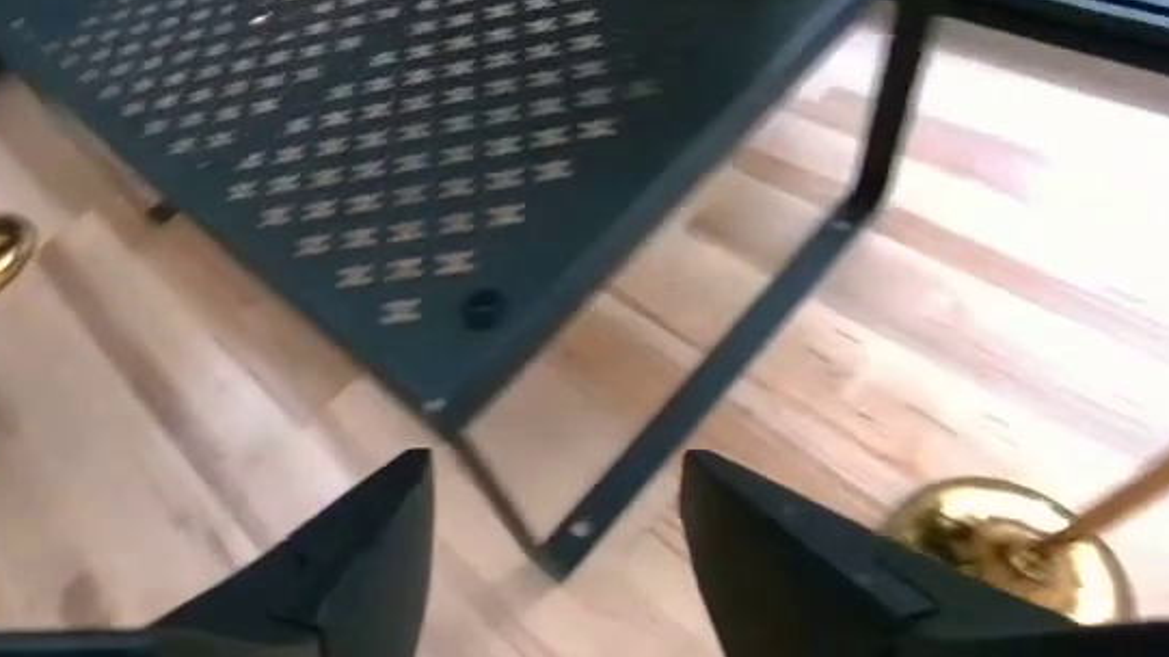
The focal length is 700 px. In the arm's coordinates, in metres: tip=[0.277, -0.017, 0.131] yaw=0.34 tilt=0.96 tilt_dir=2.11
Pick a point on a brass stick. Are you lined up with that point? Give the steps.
Brass stick: at (1111, 504)
Spot straight below the gripper: (660, 646)
Error right in the image ~ 0.107 m
Error up in the image ~ 0.013 m
Image right, in the arm's axes = (cos(yaw), sin(yaw)) = (cos(0.34), sin(0.34)) = (0.943, 0.333)
Image up, in the arm's axes = (-sin(yaw), cos(yaw)) = (-0.333, 0.943)
Move = error right * image right + error up * image up = 0.107 * (0.943, 0.333) + 0.013 * (-0.333, 0.943) = (0.097, 0.048) m
Goal = tip + move = (0.277, -0.017) + (0.097, 0.048) = (0.374, 0.031) m
Distance to move = sqrt(0.097**2 + 0.048**2) = 0.108 m
Lined up (within 0.02 m)? 0.108 >= 0.02, so no
